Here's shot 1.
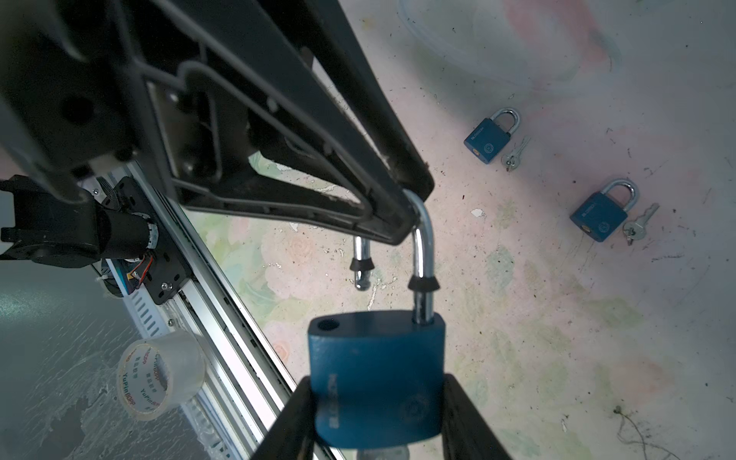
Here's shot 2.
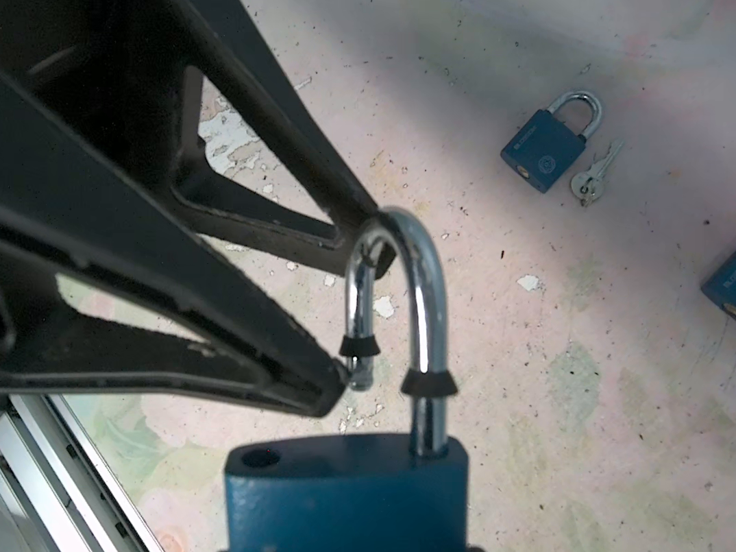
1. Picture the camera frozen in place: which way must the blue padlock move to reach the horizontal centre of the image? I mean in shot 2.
left
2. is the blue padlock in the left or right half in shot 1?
right
